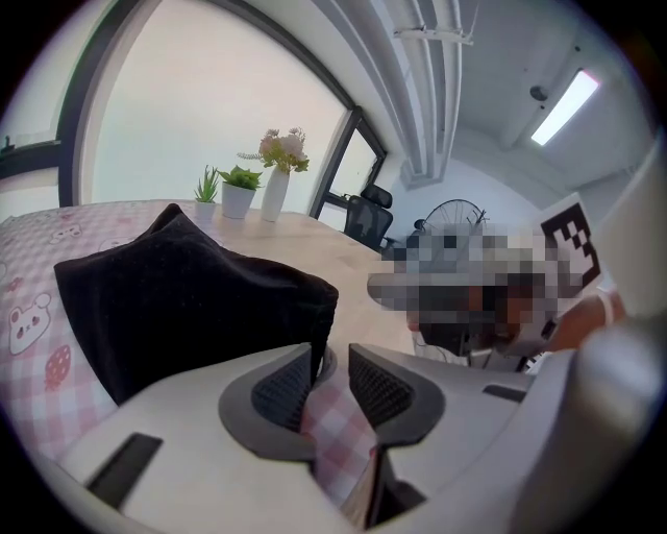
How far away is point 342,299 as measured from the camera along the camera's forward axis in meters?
0.294

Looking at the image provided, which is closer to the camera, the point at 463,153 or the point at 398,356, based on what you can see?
the point at 398,356

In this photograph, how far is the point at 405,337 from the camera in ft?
0.870

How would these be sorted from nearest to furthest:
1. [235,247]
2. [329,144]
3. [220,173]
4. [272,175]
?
1. [235,247]
2. [220,173]
3. [272,175]
4. [329,144]

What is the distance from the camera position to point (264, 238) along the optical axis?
15.51 inches

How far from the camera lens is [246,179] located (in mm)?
381

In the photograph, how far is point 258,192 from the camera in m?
0.989

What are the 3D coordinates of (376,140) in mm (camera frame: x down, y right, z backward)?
(-1484, 515, -1521)

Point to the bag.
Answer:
(177,304)

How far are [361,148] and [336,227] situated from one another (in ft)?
3.290

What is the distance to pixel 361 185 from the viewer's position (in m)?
1.941

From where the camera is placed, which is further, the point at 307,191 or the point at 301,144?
the point at 307,191

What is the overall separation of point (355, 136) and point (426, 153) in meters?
1.159

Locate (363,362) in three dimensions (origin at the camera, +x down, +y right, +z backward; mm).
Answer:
(56, 18, -82)

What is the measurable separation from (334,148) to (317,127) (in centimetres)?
25.3

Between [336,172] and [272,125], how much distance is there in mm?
719

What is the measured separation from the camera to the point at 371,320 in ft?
0.892

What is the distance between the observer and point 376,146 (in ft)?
5.255
